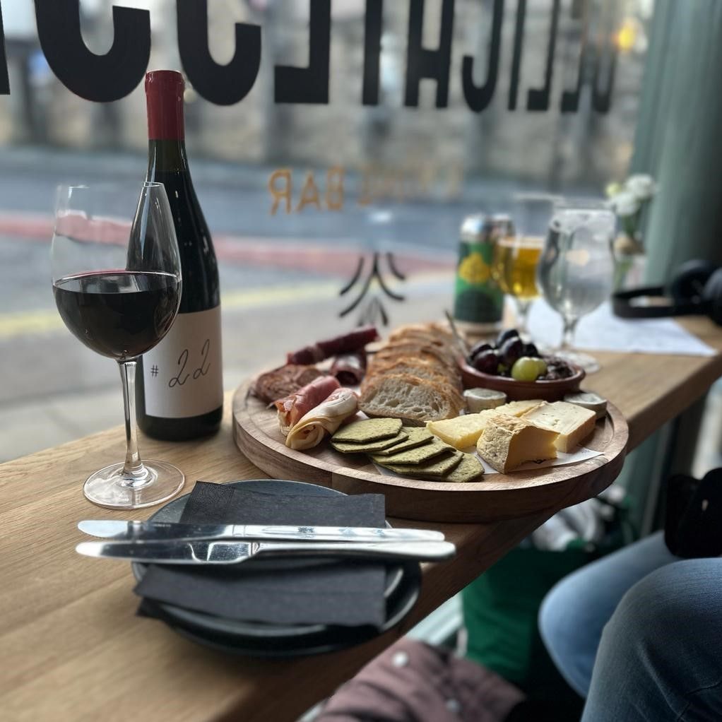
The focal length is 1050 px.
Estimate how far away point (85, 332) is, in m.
0.717
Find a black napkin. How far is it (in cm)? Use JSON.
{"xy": [277, 577], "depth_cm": 62.5}
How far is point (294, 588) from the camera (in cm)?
61.4
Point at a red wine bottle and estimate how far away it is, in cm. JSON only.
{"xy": [196, 321], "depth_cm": 82.9}
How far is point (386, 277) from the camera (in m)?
1.371
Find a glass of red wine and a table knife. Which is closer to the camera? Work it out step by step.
Glass of red wine: at (120, 306), depth ≈ 70.4 cm
Table knife: at (260, 549), depth ≈ 64.0 cm
Depths: 64.0 < 70.4
Answer: table knife
